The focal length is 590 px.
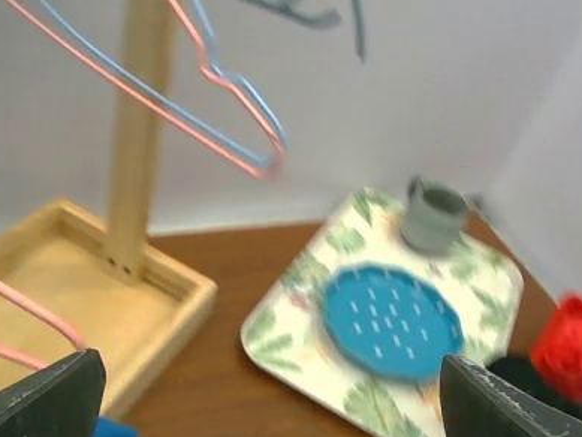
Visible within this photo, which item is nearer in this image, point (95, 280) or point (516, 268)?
point (95, 280)

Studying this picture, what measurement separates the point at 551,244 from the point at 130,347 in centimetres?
73.8

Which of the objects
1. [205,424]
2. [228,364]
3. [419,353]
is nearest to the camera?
[205,424]

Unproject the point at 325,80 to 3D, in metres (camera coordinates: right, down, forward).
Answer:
(0.047, -0.187, 0.814)

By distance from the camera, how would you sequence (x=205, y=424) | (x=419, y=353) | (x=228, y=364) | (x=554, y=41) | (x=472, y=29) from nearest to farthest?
1. (x=205, y=424)
2. (x=228, y=364)
3. (x=419, y=353)
4. (x=472, y=29)
5. (x=554, y=41)

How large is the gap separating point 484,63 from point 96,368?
88.8 cm

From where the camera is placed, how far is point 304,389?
2.150 feet

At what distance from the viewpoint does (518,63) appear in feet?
3.089

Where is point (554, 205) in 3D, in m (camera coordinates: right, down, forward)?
(0.454, -0.021, 1.000)

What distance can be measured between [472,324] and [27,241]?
600 millimetres

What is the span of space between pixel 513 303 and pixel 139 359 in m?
0.583

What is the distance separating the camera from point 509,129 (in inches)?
40.98

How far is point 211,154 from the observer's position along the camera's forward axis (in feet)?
2.677

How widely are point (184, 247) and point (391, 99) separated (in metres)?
0.376

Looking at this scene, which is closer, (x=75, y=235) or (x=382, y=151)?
(x=75, y=235)

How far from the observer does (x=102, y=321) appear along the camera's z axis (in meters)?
0.664

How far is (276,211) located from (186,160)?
0.613 ft

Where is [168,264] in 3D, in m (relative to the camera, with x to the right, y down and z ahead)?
(-0.147, 0.055, 0.698)

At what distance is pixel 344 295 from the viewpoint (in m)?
0.783

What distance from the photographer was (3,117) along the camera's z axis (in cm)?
66.4

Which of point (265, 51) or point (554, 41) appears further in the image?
point (554, 41)

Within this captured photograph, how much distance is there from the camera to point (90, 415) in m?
0.136

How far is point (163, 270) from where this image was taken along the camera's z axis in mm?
701
